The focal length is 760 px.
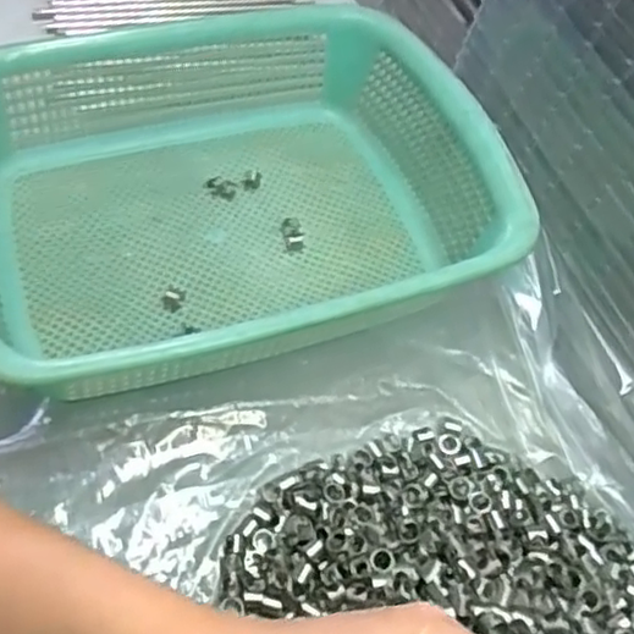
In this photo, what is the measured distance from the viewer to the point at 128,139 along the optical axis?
18.75 inches

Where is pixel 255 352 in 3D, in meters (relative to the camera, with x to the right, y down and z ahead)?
(-0.033, 0.018, 0.406)

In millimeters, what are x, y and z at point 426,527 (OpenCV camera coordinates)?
(48, 92, 356)

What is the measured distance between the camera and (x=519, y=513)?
1.209 feet

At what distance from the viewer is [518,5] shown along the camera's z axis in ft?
1.333

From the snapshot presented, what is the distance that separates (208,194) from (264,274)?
0.215ft

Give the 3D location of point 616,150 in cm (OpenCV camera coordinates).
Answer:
(14.2, -8.0, 36.7)

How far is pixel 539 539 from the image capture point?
36.2cm

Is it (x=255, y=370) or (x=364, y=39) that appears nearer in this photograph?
(x=255, y=370)

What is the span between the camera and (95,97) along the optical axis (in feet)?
1.472

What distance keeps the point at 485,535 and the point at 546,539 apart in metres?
0.028

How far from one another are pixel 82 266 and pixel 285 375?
133mm

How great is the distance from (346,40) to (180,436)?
268 millimetres

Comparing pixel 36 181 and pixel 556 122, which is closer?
pixel 556 122

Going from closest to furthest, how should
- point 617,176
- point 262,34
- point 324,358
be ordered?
point 617,176 → point 324,358 → point 262,34

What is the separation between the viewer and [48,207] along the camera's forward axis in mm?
444

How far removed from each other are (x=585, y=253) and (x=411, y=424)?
0.126 m

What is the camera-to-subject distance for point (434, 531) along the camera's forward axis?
0.353 meters

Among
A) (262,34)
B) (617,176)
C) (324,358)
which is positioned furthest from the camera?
(262,34)

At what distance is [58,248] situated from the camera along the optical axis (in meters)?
0.430

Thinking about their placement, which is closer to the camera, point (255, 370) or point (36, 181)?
point (255, 370)

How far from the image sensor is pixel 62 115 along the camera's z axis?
1.474 ft

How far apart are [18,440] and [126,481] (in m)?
0.055
